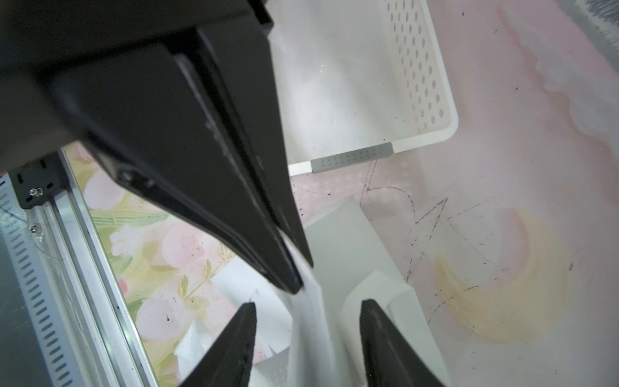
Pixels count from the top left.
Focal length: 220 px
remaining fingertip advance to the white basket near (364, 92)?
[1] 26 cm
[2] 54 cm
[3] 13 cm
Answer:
1
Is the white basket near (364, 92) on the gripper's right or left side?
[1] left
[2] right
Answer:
2
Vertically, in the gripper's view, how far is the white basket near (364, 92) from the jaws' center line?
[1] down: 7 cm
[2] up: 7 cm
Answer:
2
